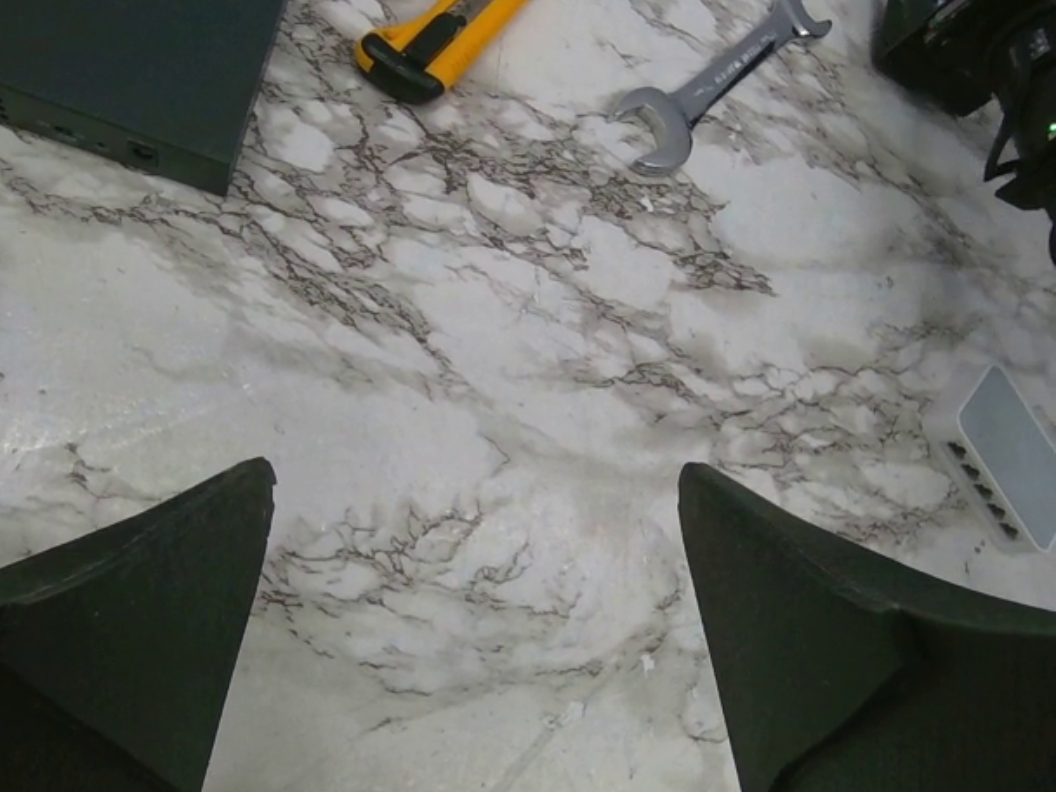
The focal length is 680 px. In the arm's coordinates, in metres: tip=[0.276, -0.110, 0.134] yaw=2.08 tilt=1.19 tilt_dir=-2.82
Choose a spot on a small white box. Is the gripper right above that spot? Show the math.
Small white box: pixel (983, 431)
Where the gripper would land: (349, 523)
Offset right in the image ≈ 0.362 m
Offset up in the image ≈ 0.065 m
Image right, in the arm's axes = (cos(yaw), sin(yaw)) = (cos(2.08), sin(2.08)) = (-0.487, 0.873)
Image up, in the arm's axes = (-sin(yaw), cos(yaw)) = (-0.873, -0.487)
Move = offset right × image right + offset up × image up = 0.362 × (-0.487, 0.873) + 0.065 × (-0.873, -0.487) = (-0.233, 0.284) m
Goal = tip + move = (0.276, -0.110) + (-0.233, 0.284) = (0.043, 0.174) m
Distance to move = √((-0.233)² + 0.284²) = 0.367 m
Lined up (within 0.02 m)? 0.367 ≥ 0.02, so no
